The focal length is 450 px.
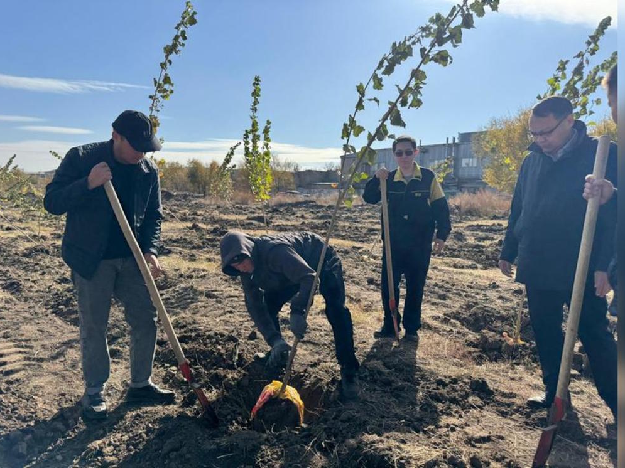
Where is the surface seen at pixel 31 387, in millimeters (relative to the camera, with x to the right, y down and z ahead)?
(-2259, 1236, 3582)

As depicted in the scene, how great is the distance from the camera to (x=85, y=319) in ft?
9.55

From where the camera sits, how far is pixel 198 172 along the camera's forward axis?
108 ft

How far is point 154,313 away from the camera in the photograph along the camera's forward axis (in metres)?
3.17

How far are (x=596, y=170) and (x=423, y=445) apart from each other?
1.78 m

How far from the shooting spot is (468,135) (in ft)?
171

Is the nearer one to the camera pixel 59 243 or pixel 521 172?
pixel 521 172

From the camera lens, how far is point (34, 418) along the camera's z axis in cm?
313

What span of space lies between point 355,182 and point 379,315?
3.05m

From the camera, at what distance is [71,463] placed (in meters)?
2.63

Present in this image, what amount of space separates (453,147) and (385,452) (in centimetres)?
5096

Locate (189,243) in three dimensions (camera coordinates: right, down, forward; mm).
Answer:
(-2906, 231, 10568)

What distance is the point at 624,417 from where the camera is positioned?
3.02 feet

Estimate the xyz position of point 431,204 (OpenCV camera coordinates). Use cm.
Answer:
(115, -28, 438)

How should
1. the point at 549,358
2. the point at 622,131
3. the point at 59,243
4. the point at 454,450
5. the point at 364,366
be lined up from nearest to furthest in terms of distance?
1. the point at 622,131
2. the point at 454,450
3. the point at 549,358
4. the point at 364,366
5. the point at 59,243

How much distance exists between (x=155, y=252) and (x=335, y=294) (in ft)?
4.39

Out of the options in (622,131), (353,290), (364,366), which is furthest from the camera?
(353,290)

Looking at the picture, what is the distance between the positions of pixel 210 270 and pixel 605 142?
653 centimetres

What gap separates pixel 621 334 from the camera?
921 millimetres

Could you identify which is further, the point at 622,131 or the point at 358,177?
the point at 358,177

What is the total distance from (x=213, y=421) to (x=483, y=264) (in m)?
8.01

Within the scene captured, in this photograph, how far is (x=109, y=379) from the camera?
3616 mm

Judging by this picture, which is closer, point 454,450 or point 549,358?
point 454,450
